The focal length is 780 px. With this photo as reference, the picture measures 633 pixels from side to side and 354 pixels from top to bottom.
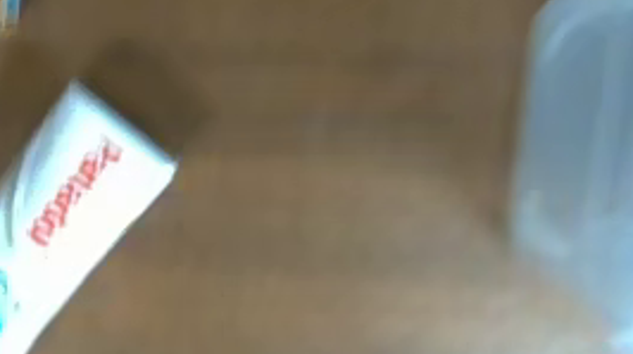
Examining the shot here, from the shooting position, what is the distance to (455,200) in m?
0.33

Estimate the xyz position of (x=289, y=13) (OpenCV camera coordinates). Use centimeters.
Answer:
(-1.2, -6.4, 30.5)

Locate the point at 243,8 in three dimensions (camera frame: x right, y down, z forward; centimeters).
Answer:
(-2.9, -6.6, 30.1)

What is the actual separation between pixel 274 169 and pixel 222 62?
48mm

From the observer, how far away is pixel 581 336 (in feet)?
1.17

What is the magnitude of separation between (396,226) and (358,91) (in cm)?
5.8

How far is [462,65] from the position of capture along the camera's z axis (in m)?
0.32

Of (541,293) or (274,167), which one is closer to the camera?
(274,167)

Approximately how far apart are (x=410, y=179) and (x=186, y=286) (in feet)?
0.33

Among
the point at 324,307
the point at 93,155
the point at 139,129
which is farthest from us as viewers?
the point at 324,307

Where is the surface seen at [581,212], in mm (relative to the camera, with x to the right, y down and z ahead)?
(105, 14, 344)

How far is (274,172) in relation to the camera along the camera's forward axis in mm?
315

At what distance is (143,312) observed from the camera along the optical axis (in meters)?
0.31

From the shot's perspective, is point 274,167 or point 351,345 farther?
point 351,345

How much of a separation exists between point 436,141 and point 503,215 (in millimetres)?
42

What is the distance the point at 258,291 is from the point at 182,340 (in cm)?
3.8

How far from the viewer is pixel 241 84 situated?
306mm

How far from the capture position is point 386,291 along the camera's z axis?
334 millimetres

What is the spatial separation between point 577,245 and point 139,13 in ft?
0.66

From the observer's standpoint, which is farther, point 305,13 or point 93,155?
point 305,13

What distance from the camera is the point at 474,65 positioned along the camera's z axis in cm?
32.4

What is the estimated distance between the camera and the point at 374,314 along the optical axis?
33.5cm

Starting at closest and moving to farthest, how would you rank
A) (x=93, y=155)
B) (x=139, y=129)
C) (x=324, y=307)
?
(x=93, y=155)
(x=139, y=129)
(x=324, y=307)
